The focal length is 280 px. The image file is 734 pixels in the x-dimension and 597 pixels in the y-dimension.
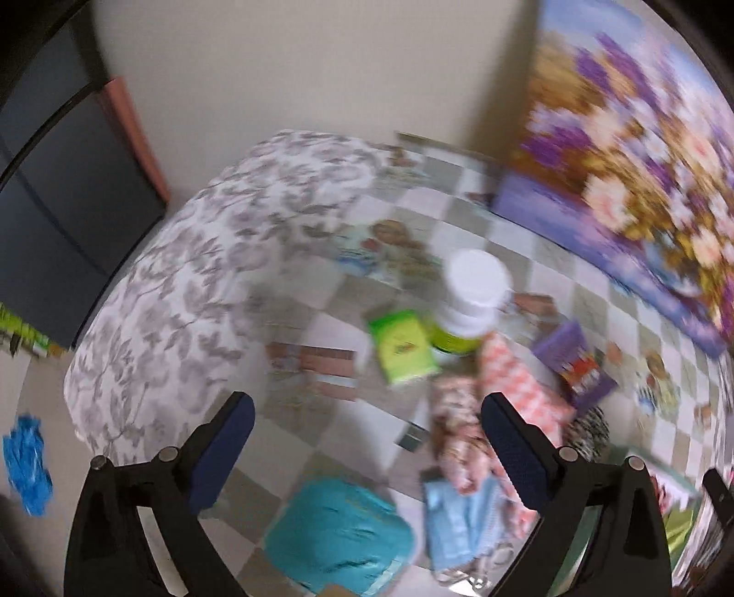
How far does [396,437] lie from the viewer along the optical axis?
23.3cm

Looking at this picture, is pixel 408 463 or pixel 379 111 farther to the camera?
pixel 379 111

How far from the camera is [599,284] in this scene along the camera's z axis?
0.290 metres

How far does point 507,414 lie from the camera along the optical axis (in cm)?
8.9

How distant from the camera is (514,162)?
0.936 feet

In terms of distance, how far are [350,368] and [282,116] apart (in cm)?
56.1

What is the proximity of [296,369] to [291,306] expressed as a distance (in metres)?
0.071

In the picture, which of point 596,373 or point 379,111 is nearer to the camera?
point 596,373

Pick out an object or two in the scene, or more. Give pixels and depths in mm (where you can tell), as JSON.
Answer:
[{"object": "white-capped green bottle", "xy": [468, 302], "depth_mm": 180}, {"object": "light blue cloth", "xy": [454, 519], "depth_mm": 178}, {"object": "pink-and-white patterned cloth", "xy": [522, 385], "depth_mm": 201}, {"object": "blue glove", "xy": [27, 464]}, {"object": "teal cloth", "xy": [339, 533], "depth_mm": 128}, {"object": "leopard-print scrunchie", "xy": [592, 432]}]

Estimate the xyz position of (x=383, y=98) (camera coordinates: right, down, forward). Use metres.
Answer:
(0.030, -0.371, 0.379)

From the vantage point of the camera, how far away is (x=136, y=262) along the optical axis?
356mm

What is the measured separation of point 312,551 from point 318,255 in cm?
29.8

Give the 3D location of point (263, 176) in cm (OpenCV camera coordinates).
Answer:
(-17.6, -23.9, 41.9)

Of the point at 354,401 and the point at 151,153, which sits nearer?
the point at 354,401

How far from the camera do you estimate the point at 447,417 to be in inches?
8.70

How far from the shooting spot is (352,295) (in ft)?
0.987

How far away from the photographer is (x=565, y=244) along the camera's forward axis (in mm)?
313

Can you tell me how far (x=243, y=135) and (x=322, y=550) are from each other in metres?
0.817
